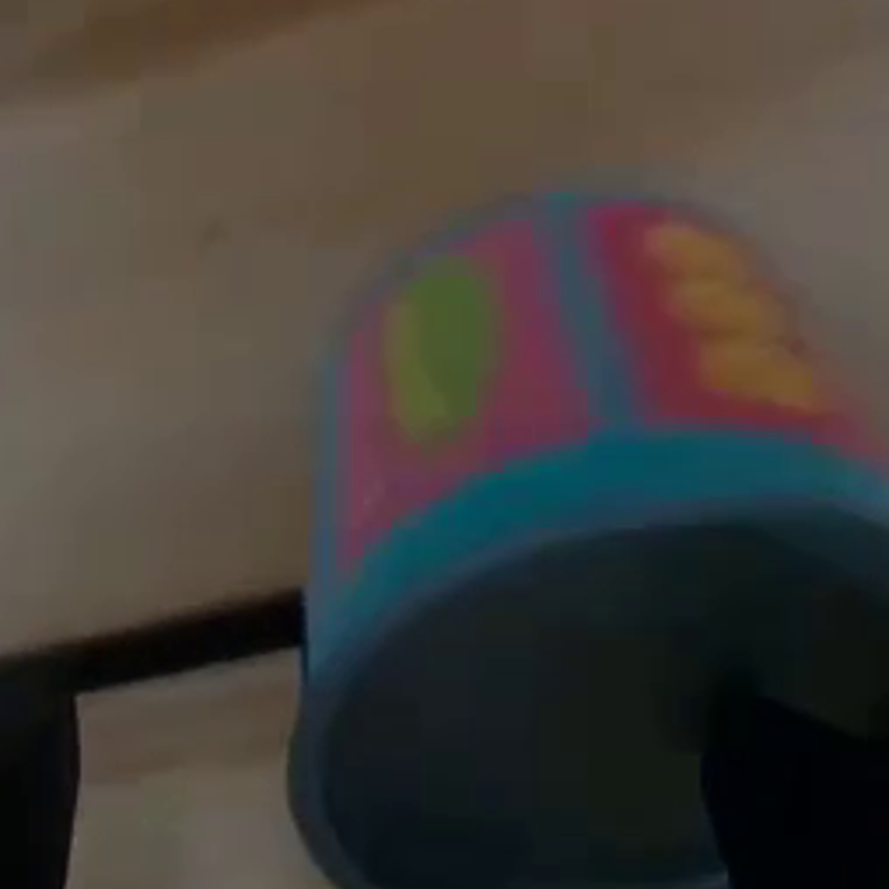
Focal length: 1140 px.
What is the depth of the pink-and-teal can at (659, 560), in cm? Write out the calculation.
Physical span ≈ 6.1 cm
Opposite edges: (299, 825), (855, 417)
Apparent span = √((855 - 299)² + (825 - 417)²) = 690 px
Depth = focal length · physical span / apparent span = 1140 · 6.1 / 690 = 10.1 cm
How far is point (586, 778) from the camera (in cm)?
11.1
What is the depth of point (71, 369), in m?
0.14
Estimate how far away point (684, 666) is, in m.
0.10
